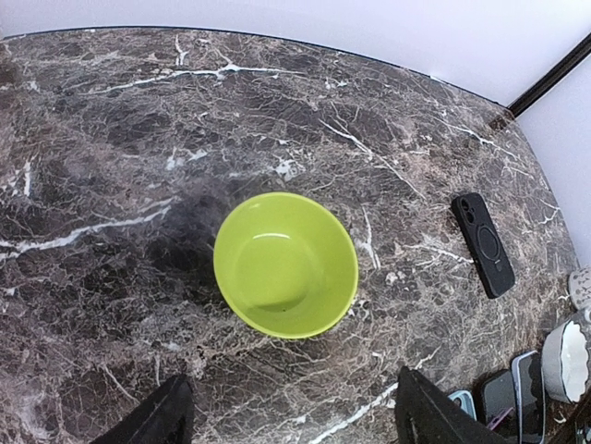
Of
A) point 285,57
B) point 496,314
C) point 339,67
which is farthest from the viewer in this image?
point 339,67

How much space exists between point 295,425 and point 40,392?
21.1 cm

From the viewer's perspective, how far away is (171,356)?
220 millimetres

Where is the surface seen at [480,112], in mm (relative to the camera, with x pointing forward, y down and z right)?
(578, -243, 423)

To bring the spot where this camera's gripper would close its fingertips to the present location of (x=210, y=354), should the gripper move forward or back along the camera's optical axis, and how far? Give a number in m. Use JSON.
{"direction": "forward", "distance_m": 0.139}

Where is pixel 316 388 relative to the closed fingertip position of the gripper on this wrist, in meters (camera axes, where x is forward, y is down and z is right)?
(0.154, 0.087, 0.022)

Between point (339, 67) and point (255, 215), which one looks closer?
point (255, 215)

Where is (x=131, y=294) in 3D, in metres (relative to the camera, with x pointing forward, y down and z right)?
(0.229, 0.057, -0.125)

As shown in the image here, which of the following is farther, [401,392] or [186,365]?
[186,365]

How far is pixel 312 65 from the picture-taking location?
0.42m

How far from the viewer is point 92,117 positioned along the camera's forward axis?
278mm

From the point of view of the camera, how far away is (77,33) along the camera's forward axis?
315 mm

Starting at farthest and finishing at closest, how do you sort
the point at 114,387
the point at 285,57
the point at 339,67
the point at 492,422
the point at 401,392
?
the point at 339,67, the point at 285,57, the point at 492,422, the point at 114,387, the point at 401,392

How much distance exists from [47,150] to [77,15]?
0.25m

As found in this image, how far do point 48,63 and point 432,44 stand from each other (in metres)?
0.64

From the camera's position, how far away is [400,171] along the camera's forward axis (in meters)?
0.39

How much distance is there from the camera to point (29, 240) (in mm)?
211

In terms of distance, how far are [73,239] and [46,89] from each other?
198 mm

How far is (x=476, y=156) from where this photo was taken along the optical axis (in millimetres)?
485

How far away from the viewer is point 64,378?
0.595ft

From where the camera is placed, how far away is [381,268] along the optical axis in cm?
31.9

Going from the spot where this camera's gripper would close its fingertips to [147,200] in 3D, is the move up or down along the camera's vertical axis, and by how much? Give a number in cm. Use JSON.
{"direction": "up", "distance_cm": 7.5}

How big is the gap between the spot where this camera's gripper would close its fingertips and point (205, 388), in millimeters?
161

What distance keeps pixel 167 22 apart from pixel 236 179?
0.30 m

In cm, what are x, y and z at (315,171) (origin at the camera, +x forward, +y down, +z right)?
(34.1, -5.6, 3.0)

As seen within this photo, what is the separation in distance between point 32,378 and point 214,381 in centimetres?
15.2

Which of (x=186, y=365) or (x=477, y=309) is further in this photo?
(x=477, y=309)
